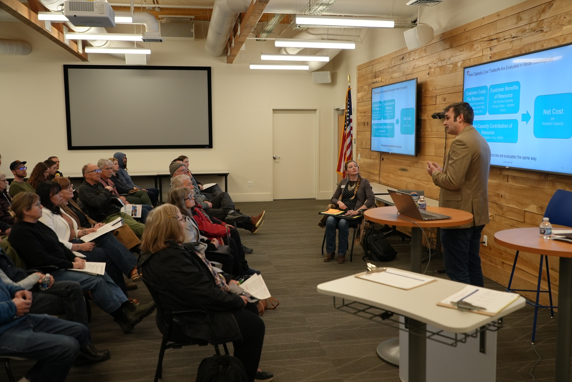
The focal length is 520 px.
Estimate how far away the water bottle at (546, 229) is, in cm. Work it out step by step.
Endpoints: (546, 217), (545, 238)
True size: about 12.1 cm
Apparent size = sqrt((546 - 545)^2 + (238 - 217)^2) = 21 px
Depth = focal length * true size / apparent size = 520 * 12.1 / 21 = 299.6 cm
